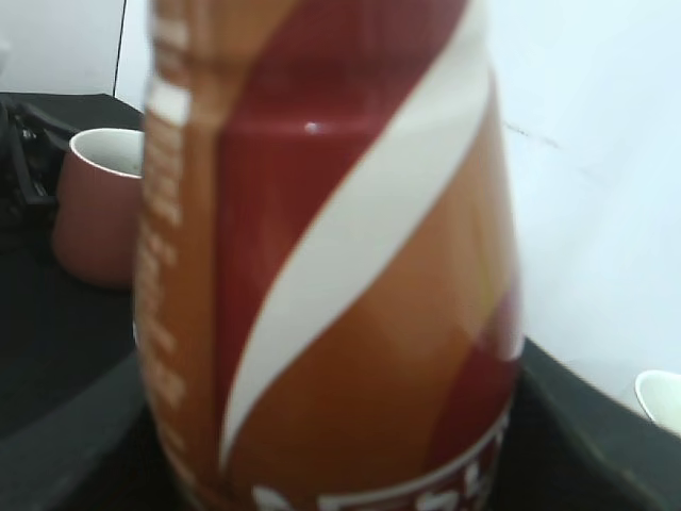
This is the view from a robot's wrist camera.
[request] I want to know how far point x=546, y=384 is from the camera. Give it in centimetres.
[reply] About 7.8 centimetres from the camera.
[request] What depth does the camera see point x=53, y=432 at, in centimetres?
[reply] Point x=53, y=432 sits about 6.7 centimetres away.
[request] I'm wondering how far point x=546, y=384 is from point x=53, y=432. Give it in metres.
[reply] Straight line: 0.068 metres.
